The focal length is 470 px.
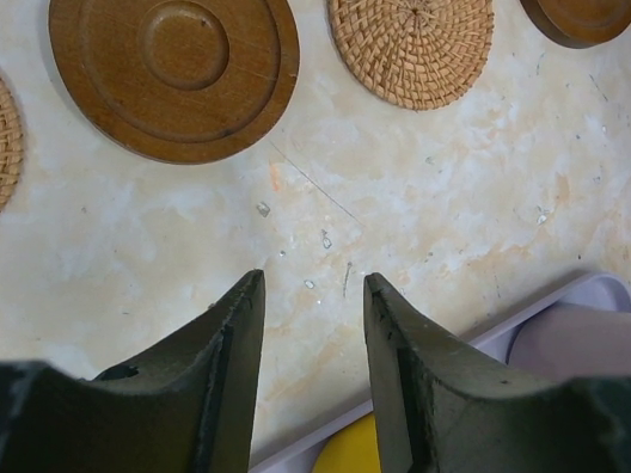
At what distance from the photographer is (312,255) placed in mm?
249

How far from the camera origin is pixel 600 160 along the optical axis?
1.059 ft

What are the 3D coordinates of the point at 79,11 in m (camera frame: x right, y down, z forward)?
(-0.100, -0.095, 0.192)

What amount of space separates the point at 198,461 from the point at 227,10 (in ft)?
0.67

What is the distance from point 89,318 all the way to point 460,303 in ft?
0.68

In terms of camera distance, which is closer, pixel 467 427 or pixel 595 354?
pixel 467 427

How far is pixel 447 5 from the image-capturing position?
262 millimetres

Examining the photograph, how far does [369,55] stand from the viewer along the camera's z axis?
0.25 meters

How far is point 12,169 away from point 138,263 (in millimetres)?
65

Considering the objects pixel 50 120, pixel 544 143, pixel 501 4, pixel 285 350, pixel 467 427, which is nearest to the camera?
pixel 467 427

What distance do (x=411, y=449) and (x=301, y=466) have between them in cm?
20.1

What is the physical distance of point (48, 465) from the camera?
3.7 centimetres

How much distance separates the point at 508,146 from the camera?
29.2 centimetres

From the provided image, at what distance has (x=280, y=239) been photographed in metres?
0.24

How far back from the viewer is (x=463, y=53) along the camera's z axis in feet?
0.88

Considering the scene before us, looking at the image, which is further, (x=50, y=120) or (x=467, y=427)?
(x=50, y=120)

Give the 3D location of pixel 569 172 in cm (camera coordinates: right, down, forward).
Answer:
(17.1, -4.3, 31.3)

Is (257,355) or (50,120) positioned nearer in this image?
(257,355)

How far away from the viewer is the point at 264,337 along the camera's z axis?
242mm

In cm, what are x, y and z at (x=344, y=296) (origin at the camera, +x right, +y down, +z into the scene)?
(1.6, 3.3, 25.8)

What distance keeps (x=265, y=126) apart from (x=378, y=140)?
0.223 ft

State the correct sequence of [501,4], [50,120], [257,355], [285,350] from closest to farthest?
1. [257,355]
2. [50,120]
3. [285,350]
4. [501,4]

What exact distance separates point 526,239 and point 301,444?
0.619 feet
